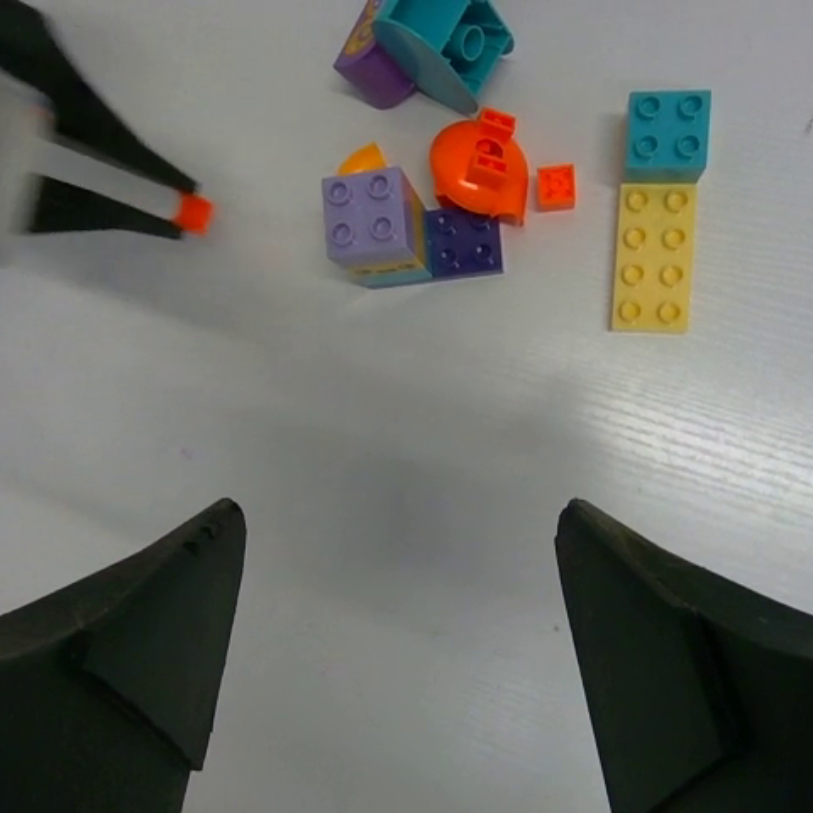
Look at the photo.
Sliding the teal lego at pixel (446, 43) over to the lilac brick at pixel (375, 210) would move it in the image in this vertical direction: down.
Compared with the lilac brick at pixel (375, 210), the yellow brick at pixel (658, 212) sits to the right in the photo.
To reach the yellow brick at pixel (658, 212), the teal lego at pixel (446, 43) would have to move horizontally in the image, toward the right.
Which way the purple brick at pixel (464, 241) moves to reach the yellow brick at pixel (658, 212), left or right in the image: right.
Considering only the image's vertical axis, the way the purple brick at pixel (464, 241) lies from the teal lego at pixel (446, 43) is down.
